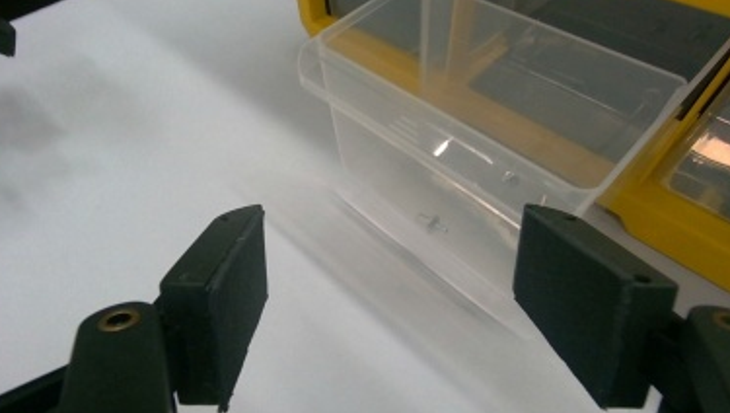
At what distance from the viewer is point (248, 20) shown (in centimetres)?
36.8

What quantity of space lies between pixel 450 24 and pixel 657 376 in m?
0.173

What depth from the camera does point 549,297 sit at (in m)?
0.090

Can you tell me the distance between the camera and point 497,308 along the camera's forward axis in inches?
8.00

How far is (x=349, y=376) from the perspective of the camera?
0.187 metres

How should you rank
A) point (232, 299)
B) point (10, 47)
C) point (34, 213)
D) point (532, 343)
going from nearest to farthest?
1. point (232, 299)
2. point (532, 343)
3. point (34, 213)
4. point (10, 47)

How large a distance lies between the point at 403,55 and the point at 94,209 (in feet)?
0.672

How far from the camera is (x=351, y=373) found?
0.617 feet

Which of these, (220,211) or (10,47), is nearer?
(220,211)

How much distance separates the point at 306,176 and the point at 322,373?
0.119 meters

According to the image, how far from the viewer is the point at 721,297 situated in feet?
0.662

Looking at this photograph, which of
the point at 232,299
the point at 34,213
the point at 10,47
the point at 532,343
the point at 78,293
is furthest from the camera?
the point at 10,47

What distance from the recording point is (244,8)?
0.379 m

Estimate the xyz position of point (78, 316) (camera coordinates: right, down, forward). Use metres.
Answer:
(-0.149, 0.057, 0.212)

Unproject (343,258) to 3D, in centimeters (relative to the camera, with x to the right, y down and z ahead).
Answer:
(-1.2, 2.7, 22.4)

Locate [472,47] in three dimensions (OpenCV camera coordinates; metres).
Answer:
(0.050, -0.075, 0.203)

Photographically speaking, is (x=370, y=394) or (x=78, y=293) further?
(x=78, y=293)

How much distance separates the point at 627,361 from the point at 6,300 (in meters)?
0.280

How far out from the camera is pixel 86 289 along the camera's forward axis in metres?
0.220

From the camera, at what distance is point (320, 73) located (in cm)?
17.3

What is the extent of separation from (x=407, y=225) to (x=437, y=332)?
6.2 centimetres

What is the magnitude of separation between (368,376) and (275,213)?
0.107m

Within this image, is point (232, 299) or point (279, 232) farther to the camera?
point (279, 232)
